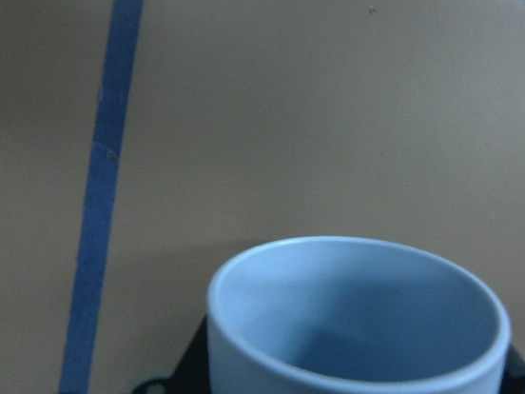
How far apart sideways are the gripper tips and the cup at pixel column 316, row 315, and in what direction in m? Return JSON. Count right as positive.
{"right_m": -0.008}
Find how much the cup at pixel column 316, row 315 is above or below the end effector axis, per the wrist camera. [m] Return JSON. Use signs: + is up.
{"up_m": 0.005}
